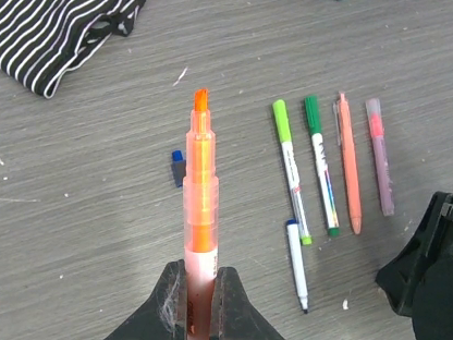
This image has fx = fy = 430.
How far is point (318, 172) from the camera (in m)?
0.41
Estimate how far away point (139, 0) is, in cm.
41.6
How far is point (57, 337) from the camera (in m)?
0.36
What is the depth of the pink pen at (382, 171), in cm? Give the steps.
True size ≈ 12.0 cm
Opposite edges: (372, 98), (389, 214)
Apparent size = √((389 − 372)² + (214 − 98)²) = 117 px
Depth = focal length × true size ÷ apparent size = 430 × 12.0 ÷ 117 = 44.1 cm
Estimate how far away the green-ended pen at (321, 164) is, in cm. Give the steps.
True size ≈ 13.9 cm
Opposite edges: (310, 96), (333, 235)
Apparent size = √((333 − 310)² + (235 − 96)²) = 141 px
Depth = focal length × true size ÷ apparent size = 430 × 13.9 ÷ 141 = 42.4 cm
